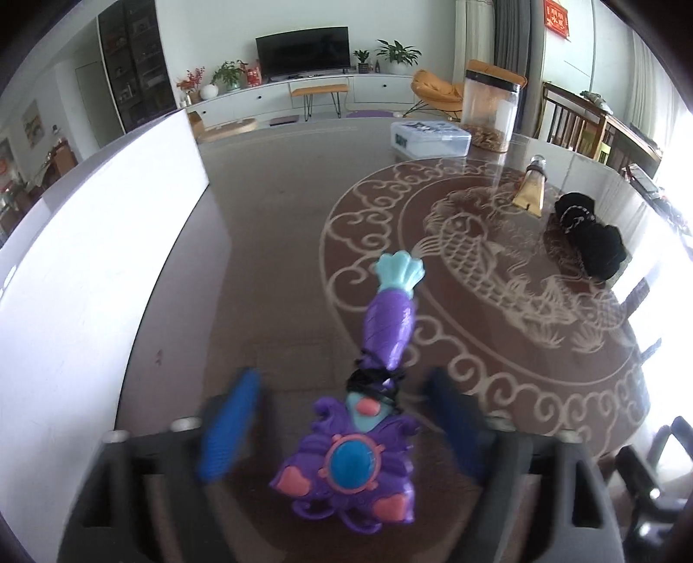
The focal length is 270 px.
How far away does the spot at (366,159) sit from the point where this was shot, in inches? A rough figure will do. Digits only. 10
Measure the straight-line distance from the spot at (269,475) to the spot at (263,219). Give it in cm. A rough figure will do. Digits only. 18
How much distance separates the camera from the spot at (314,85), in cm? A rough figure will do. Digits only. 191
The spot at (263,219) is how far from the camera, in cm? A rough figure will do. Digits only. 21
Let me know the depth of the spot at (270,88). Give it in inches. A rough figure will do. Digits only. 75
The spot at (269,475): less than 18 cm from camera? yes
